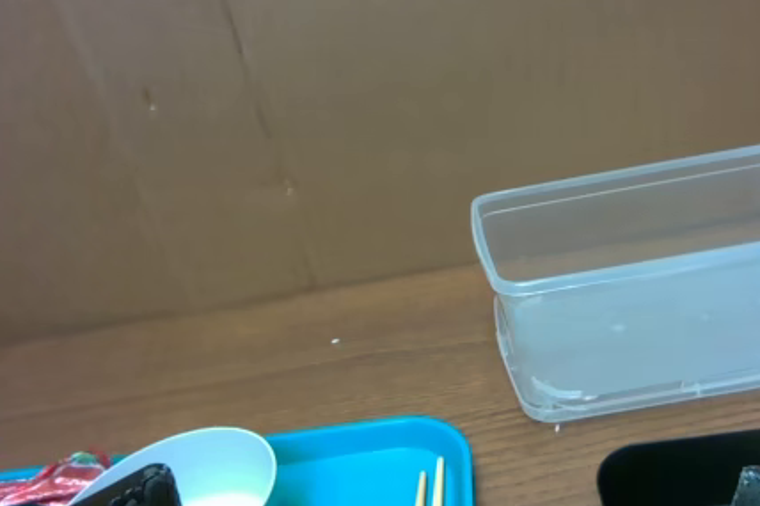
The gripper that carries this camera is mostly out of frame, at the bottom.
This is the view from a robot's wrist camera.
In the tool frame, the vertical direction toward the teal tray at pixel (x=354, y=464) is down.
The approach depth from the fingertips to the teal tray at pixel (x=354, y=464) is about 8.6 inches.
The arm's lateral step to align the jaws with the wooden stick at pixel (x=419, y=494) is 0.8 inches to the left.
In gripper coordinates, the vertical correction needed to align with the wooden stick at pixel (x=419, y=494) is 7.0 inches down.
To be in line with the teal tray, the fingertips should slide 2.6 inches to the left.
